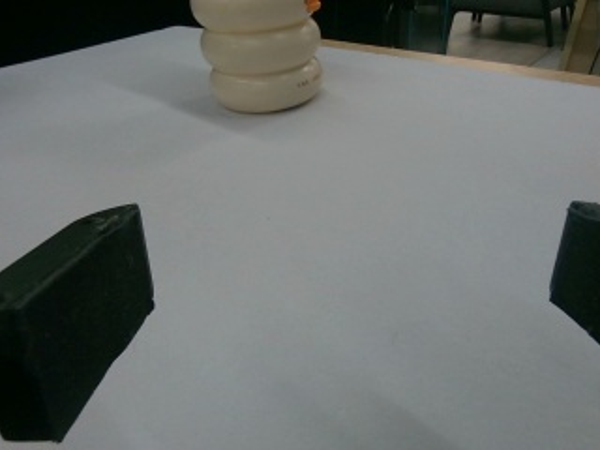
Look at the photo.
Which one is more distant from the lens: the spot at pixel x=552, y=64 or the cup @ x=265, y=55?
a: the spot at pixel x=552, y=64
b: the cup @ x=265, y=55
a
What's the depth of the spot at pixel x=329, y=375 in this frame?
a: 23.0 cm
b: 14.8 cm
b
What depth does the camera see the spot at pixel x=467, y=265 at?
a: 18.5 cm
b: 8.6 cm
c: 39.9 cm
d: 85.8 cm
a
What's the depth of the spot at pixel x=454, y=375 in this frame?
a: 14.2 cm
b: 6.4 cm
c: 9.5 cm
a
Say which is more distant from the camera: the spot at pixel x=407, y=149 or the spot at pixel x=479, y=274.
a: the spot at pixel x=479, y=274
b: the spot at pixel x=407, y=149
b
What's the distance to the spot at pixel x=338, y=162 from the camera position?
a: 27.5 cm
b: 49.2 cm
a
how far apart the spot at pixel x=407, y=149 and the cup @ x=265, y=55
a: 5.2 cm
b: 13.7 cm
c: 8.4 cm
b
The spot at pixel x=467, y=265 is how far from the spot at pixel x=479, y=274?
0.7 cm.
